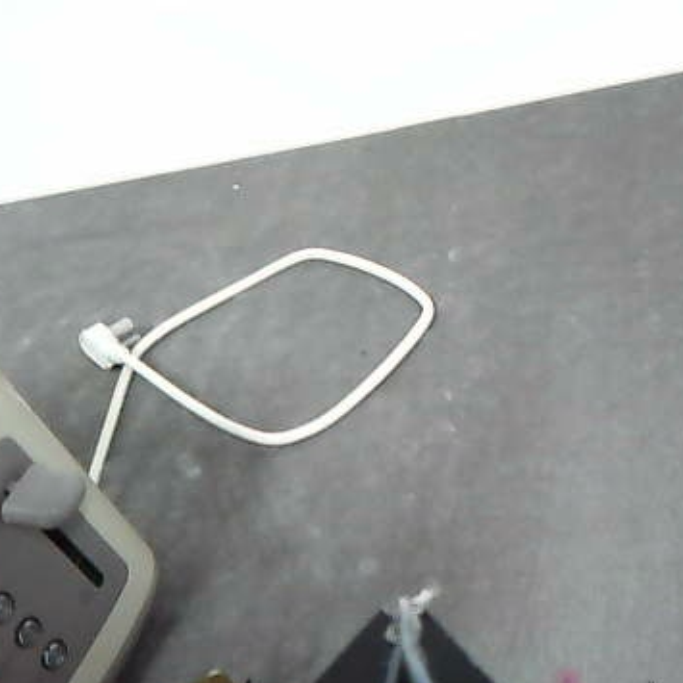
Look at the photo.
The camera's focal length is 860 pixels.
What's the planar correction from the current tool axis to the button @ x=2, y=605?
It's 17.3 cm left and 11.7 cm down in the gripper's frame.
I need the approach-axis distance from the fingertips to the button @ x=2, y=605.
About 20.3 cm, forward only.
